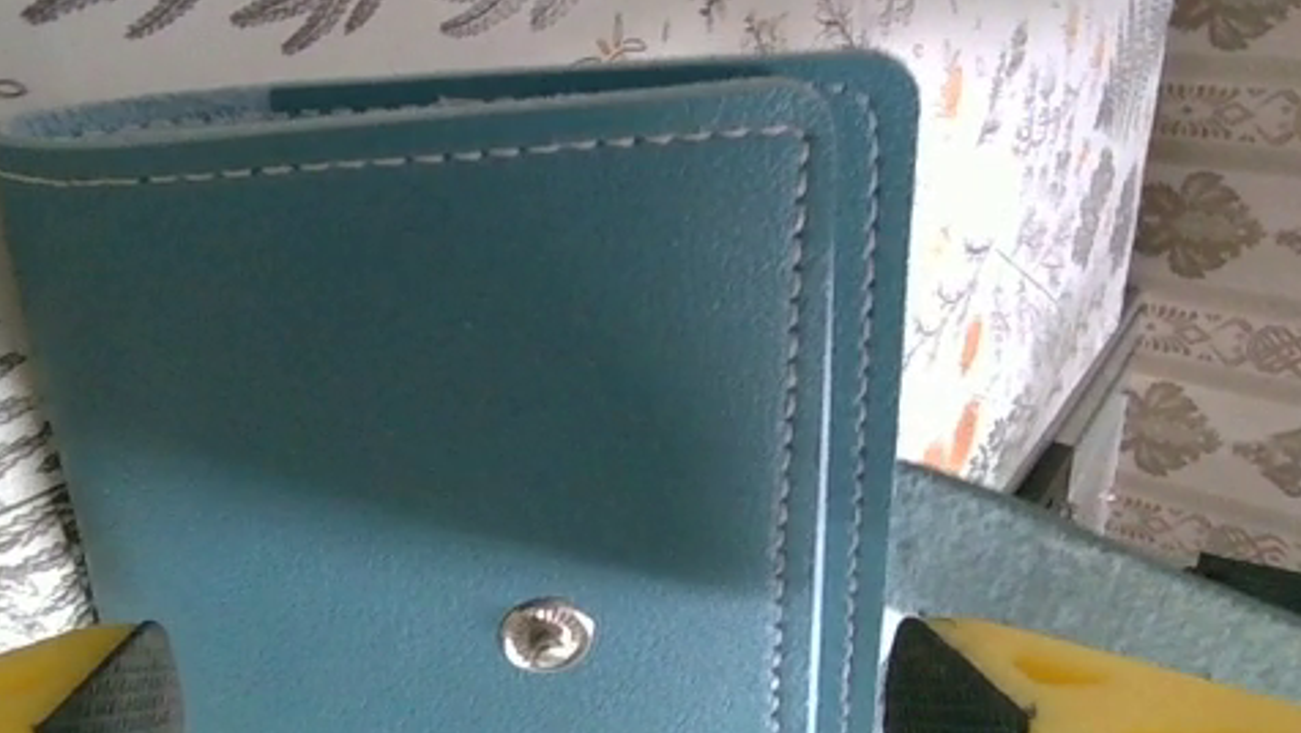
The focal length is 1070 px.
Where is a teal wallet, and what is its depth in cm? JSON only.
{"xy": [449, 417], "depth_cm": 9.4}
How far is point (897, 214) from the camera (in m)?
0.092
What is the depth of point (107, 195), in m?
0.086
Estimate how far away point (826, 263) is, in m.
0.089
